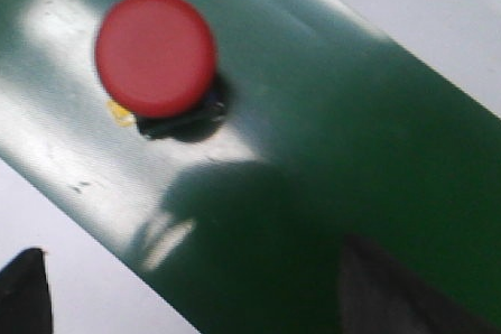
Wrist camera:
L/R offset to the red button at pixel (155, 54) from the tips? 1.4 cm to the left
How far is it, along the gripper's heading, from the fingertips to the red button at pixel (155, 54)? 7.3 cm
